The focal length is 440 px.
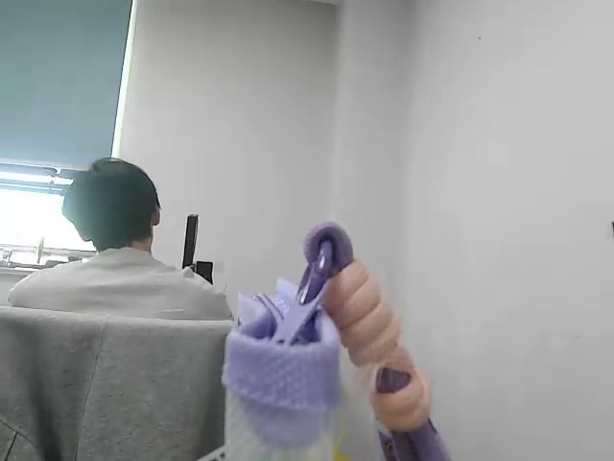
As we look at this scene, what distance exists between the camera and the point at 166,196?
7.080 ft

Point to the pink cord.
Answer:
[375, 336]
